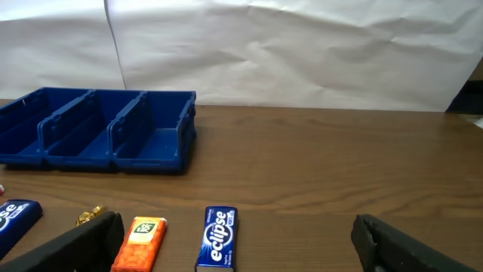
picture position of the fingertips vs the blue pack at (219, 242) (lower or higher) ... higher
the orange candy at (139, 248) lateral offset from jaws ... left 10.5 cm
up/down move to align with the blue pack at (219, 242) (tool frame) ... down 13.7 cm
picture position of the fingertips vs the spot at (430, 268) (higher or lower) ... higher
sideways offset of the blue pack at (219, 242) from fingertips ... left 2.3 cm
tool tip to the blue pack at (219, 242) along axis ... 9.6 cm
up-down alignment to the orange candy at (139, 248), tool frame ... down 14.5 cm
